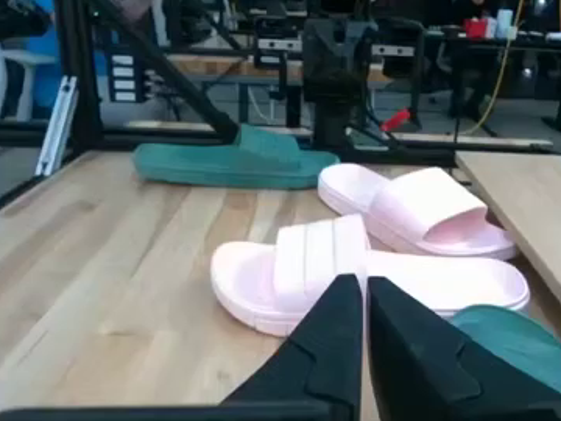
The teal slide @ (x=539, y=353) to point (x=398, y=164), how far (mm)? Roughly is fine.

481 mm

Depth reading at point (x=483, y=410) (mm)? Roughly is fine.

53 mm

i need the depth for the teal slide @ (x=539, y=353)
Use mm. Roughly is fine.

282 mm

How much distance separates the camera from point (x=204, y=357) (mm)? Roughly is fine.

348 mm

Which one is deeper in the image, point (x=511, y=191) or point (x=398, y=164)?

Point (x=398, y=164)

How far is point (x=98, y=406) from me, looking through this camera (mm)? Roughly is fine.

309 mm

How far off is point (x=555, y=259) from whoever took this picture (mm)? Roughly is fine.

390 mm

